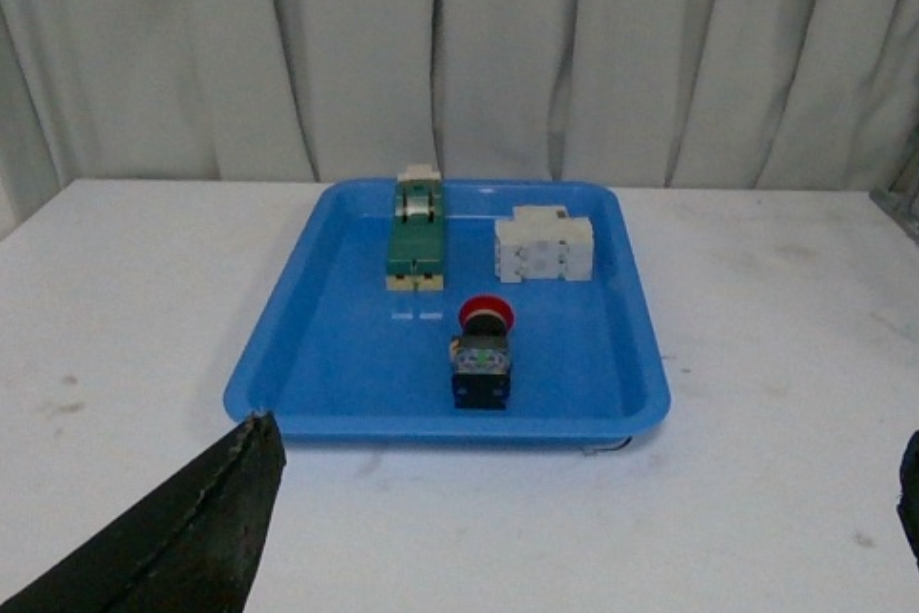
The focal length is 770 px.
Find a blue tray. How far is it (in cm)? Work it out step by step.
Location: (341, 365)
Endpoints: (265, 307), (648, 313)
Apparent size = √((648 − 265)² + (313 − 307)²) = 383 px
Real size ≈ 26.5 cm
Depth = focal length × real size ÷ apparent size = 770 × 26.5 ÷ 383 = 53.3 cm
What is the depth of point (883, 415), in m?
0.493
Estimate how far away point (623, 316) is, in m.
0.548
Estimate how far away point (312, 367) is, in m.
0.520
